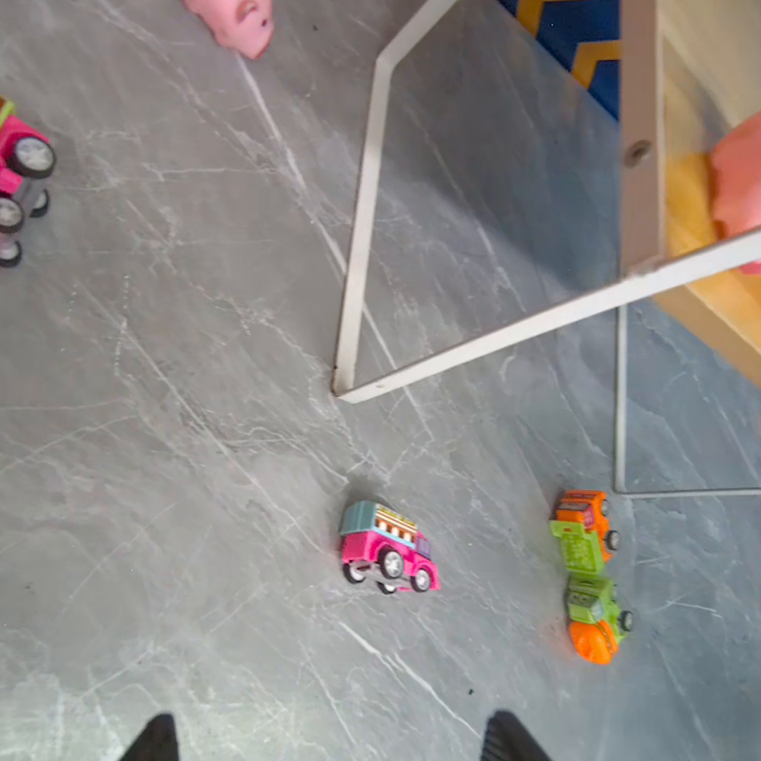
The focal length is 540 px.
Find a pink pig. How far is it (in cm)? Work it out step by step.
Location: (234, 14)
Edges: (194, 12), (271, 12)
Span in the image = 271 - 194 = 77 px
Physical span ≈ 3.6 cm
Depth = focal length · physical span / span in the image = 540 · 3.6 / 77 = 25.2 cm
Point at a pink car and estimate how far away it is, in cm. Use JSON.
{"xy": [383, 541], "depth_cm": 25.7}
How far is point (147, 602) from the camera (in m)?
0.216
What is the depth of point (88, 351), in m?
0.214
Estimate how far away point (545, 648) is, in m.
0.361
